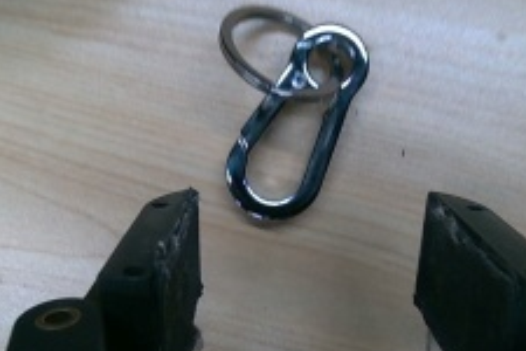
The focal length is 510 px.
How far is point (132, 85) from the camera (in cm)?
12.7
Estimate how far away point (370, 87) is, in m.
0.126
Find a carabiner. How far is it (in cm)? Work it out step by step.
Position in the image: (333, 38)
Edge pixels: (252, 215), (345, 29)
Apparent size = √((345 − 252)² + (215 − 29)²) = 208 px
Physical size ≈ 5.1 cm
Distance from the camera = focal length × physical size / apparent size = 510 × 5.1 / 208 = 12.5 cm
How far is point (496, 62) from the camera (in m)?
0.125
